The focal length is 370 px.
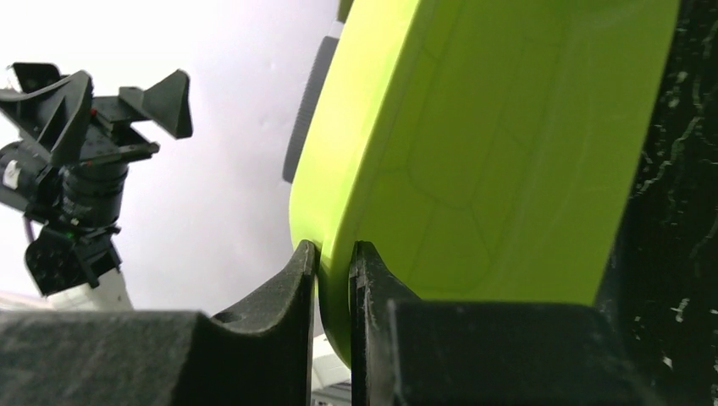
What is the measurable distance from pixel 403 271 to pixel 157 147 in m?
0.338

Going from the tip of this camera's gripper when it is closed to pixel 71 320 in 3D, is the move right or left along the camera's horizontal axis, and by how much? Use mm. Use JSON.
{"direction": "left", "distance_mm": 17}

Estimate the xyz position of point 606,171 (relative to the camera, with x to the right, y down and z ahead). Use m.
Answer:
(0.155, -0.022, 0.228)

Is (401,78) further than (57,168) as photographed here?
No

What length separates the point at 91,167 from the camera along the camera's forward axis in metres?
0.380

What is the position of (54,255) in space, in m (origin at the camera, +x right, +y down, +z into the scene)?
(-0.334, 0.053, 0.398)

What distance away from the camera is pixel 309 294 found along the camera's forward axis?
0.290 feet

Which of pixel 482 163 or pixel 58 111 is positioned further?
pixel 58 111

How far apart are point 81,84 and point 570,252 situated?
1.249 feet

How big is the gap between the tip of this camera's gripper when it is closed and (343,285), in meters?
0.024

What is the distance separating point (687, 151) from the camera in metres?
0.257

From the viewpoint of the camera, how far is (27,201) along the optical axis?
15.42 inches

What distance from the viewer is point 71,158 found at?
1.045ft

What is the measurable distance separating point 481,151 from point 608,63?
0.322ft

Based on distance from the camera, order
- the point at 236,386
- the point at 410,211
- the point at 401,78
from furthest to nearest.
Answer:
the point at 410,211
the point at 401,78
the point at 236,386

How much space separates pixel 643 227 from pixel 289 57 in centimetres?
64.2

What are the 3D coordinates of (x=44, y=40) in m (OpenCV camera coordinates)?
(-0.588, -0.311, 0.679)

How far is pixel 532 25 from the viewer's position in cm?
22.8

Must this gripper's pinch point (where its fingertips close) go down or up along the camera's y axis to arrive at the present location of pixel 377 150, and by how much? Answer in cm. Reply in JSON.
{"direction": "up", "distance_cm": 3.6}

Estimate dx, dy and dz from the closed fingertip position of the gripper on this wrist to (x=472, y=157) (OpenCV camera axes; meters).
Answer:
(0.077, -0.047, 0.077)

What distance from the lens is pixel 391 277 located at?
101 millimetres

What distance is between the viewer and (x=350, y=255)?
12.6 cm

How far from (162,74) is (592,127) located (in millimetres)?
740

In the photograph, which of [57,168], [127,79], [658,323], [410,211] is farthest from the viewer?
[127,79]

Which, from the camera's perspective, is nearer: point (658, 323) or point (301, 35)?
point (658, 323)

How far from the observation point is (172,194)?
2.393 feet

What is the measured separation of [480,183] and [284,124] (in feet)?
1.863
